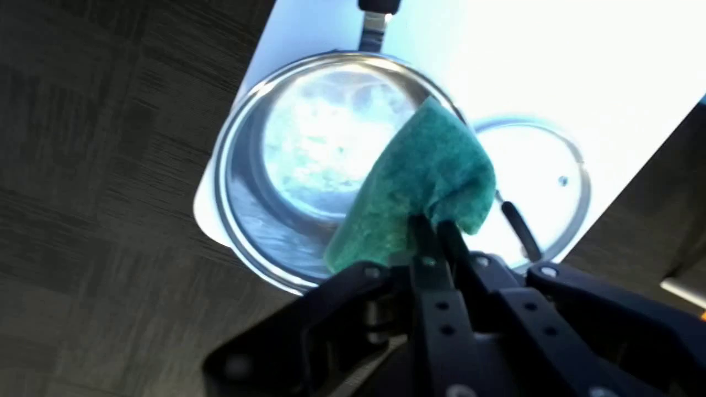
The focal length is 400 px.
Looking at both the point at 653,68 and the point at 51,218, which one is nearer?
the point at 653,68

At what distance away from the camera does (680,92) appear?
0.35 m

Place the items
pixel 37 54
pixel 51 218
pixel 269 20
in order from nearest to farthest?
1. pixel 269 20
2. pixel 37 54
3. pixel 51 218

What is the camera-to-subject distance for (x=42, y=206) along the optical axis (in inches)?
38.85

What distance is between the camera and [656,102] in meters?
0.36

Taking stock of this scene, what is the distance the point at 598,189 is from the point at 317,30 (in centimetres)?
30.3

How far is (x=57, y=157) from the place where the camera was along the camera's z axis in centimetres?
94.0

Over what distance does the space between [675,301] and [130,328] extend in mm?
1710

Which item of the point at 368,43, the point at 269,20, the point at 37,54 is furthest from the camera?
the point at 37,54

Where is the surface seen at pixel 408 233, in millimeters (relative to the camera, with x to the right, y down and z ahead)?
(21, 13, 160)

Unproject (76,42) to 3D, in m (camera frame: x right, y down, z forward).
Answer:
(-0.584, -0.328, 0.844)

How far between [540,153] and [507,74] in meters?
0.08

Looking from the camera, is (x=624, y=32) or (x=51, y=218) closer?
(x=624, y=32)

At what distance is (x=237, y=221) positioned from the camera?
0.29m

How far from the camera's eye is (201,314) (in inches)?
45.99

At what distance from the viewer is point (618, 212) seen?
1.16 m

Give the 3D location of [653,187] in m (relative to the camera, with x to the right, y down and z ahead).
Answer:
(0.829, -0.036, 1.132)

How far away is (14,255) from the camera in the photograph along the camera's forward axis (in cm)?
103.6

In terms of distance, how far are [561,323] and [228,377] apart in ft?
0.24

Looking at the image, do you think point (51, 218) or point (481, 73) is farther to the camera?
point (51, 218)

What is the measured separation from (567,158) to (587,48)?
0.316ft

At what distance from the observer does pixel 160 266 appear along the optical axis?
1.09 metres

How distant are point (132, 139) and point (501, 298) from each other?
3.336ft
